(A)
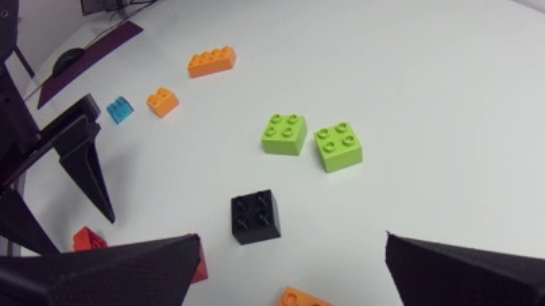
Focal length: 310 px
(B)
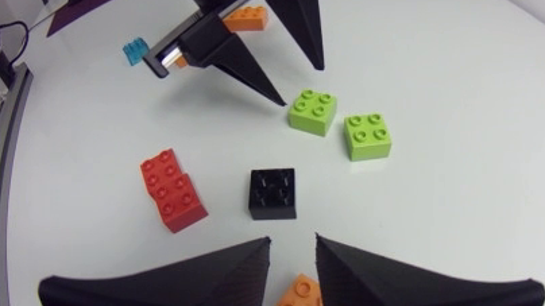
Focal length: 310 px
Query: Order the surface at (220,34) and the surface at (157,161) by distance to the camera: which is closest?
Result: The surface at (220,34), it seems.
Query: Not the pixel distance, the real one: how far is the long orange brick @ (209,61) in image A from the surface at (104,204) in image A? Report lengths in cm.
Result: About 24.4 cm, straight-line.
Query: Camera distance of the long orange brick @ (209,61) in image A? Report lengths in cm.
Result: Its depth is about 39.8 cm.
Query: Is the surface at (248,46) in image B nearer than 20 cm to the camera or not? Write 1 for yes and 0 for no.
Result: 0
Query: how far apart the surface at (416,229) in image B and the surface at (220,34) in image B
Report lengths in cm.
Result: My estimate is 18.9 cm.
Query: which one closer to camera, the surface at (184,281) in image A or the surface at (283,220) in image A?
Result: It looks like the surface at (184,281) in image A is nearer.
